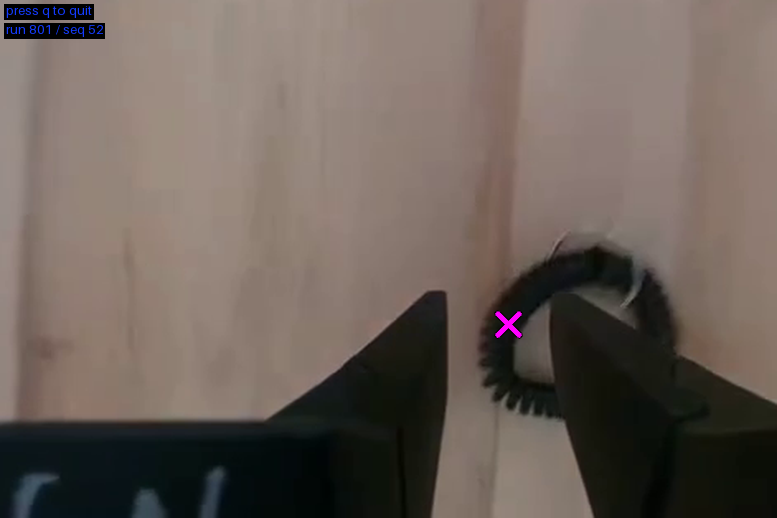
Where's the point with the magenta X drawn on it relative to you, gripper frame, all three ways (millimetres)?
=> 5 mm to the right, 22 mm down and 34 mm forward, relative to the hand.
